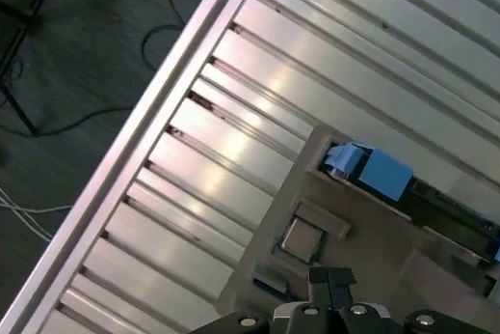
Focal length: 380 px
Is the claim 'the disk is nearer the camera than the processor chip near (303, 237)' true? Yes.
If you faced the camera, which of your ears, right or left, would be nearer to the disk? Left.
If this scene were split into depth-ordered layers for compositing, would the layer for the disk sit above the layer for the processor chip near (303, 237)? Yes.
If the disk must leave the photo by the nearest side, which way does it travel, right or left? Right.
